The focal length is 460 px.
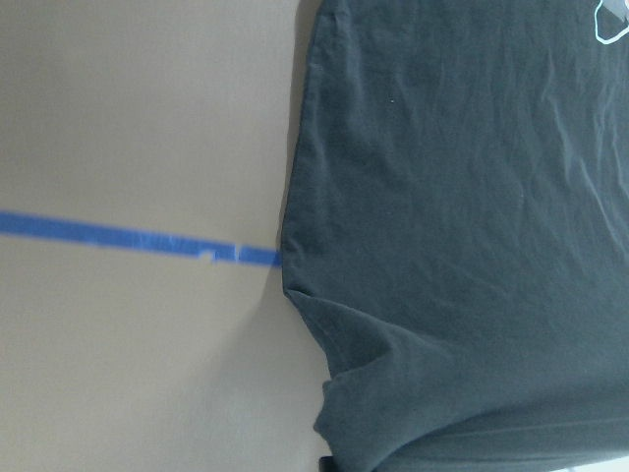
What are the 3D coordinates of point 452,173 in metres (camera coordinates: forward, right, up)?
(0.327, 0.098, 0.047)

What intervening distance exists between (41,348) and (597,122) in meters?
0.45

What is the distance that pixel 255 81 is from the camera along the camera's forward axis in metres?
0.24

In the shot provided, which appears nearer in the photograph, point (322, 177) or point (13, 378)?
point (13, 378)

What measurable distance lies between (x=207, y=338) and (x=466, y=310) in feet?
0.56

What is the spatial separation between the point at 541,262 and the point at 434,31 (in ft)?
0.64

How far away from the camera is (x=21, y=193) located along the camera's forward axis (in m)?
0.20

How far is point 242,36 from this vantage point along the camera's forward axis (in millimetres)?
232

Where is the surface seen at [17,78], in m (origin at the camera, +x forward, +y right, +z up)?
(0.188, -0.123, 0.067)

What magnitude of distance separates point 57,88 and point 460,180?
256 millimetres

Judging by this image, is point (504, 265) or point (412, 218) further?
point (504, 265)

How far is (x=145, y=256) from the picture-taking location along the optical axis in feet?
0.77

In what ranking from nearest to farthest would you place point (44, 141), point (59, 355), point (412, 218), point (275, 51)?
point (44, 141)
point (59, 355)
point (275, 51)
point (412, 218)

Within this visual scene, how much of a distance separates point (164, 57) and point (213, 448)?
0.23 meters

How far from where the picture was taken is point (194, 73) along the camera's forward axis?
0.22 metres

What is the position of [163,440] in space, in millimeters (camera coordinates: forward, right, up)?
(263, -87, -116)

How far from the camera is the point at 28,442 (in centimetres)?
22.5

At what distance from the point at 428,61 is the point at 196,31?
15.5 cm

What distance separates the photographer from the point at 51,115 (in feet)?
0.65

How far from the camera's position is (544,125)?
1.199 feet

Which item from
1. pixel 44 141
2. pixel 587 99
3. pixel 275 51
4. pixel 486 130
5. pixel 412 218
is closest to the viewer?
pixel 44 141

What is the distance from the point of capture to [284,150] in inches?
10.34
